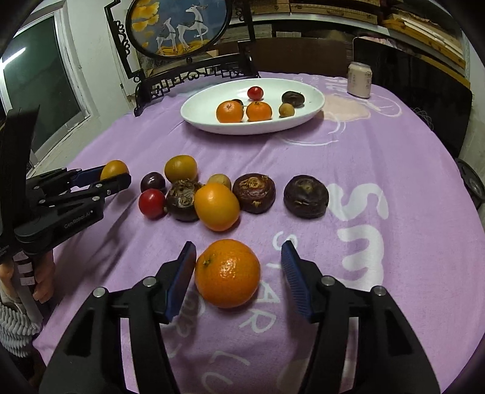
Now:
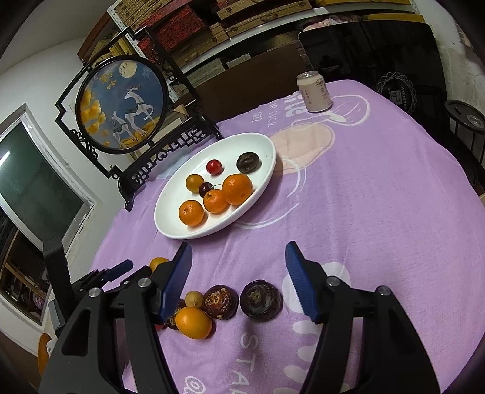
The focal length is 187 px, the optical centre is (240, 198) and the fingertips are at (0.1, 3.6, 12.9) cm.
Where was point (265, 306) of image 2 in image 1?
[318, 196]
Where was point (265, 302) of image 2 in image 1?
[318, 193]
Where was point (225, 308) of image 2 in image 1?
[266, 194]
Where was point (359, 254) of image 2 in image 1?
[393, 191]
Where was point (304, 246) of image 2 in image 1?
[346, 169]
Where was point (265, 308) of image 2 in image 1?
[318, 200]
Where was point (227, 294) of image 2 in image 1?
[269, 182]
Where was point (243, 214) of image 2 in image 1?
[285, 129]
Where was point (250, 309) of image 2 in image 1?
[299, 197]
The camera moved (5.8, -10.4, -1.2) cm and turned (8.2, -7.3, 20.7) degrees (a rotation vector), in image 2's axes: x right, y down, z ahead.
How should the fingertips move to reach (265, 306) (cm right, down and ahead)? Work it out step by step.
Match in image 1: (318, 196)
Lens distortion: too large to triangulate
Depth by eye ≈ 14.7 cm
Right of the camera ≈ 2.3 cm
Down from the camera ≈ 9.7 cm
Offset = (right, down, depth) − fingertips = (2.3, 9.7, 14.7) − (0.1, 3.6, 12.9) = (2.2, 6.1, 1.8) cm
Between the fingers? no
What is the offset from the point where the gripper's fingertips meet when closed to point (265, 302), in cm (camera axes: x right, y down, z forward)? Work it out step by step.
Match in image 1: (318, 193)
Lens distortion: too large to triangulate
Depth by eye ≈ 15.0 cm
Right of the camera ≈ 2.3 cm
Down from the camera ≈ 9.4 cm
Offset = (right, down, depth) − fingertips = (2.3, 9.4, 15.0) − (0.1, 3.6, 12.9) = (2.2, 5.8, 2.1) cm
Between the fingers? no
